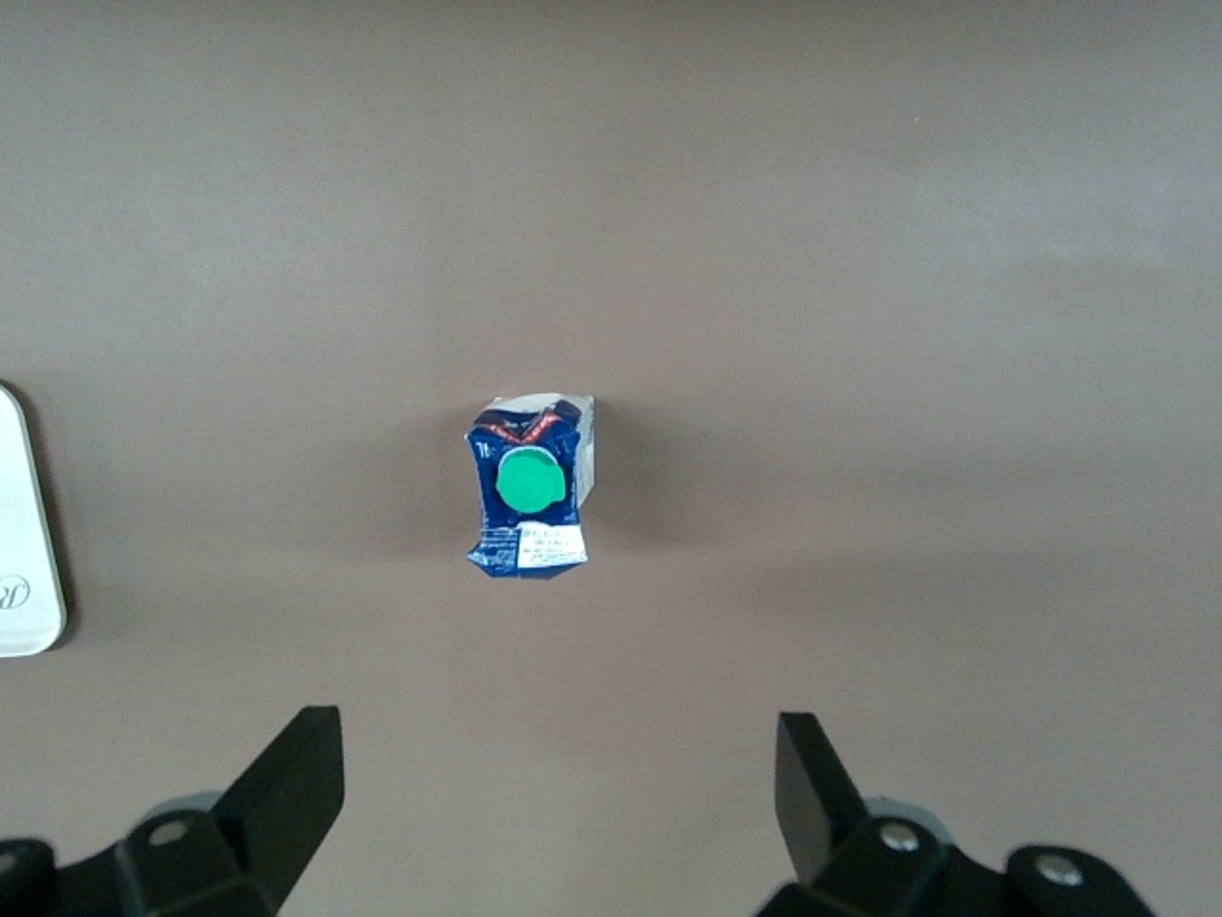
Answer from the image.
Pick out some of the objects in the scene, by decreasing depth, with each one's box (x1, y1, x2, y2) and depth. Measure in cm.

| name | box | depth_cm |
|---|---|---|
| white plastic device | [0, 386, 67, 657] | 57.4 |
| blue and white packet | [466, 392, 594, 579] | 37.0 |

